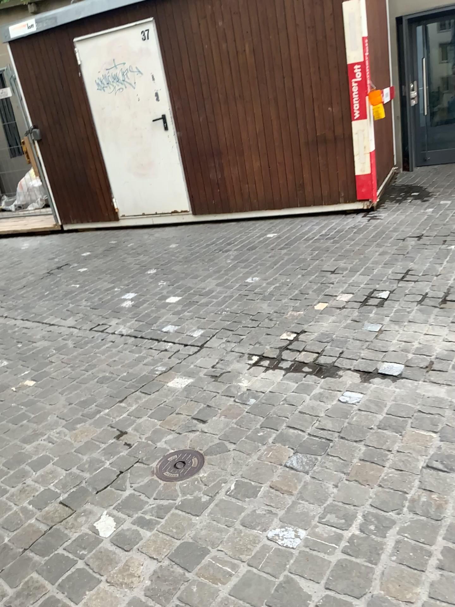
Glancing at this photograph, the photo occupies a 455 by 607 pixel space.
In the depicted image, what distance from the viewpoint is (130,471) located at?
6.26 ft

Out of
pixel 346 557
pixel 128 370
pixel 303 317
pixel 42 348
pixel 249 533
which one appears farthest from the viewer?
pixel 42 348

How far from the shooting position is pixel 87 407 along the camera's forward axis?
245 cm

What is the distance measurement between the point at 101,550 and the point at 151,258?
3.55 meters

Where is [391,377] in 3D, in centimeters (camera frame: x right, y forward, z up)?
(75, 231, -37)

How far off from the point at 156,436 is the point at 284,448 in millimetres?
557

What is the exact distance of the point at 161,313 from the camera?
3.59m

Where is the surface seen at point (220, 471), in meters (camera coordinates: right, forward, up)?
(-0.02, 1.84, -0.63)

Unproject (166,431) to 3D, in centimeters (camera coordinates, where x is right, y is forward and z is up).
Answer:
(-26, 216, -58)

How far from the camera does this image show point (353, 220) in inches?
194

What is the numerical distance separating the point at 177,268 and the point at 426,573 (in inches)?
137

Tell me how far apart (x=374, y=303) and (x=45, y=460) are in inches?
80.5

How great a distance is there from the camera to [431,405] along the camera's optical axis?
80.7 inches

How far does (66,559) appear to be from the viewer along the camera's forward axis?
1541 millimetres

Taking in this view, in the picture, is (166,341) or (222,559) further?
(166,341)

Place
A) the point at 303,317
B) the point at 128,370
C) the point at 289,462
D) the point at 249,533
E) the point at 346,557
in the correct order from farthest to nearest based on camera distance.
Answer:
the point at 303,317 → the point at 128,370 → the point at 289,462 → the point at 249,533 → the point at 346,557

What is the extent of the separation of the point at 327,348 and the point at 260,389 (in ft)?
1.62

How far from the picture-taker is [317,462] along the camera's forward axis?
5.94 feet

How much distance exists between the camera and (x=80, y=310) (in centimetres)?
390

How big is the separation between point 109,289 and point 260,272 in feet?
4.25

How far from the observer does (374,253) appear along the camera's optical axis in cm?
395

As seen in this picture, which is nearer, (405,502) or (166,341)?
(405,502)

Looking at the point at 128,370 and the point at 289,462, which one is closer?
the point at 289,462
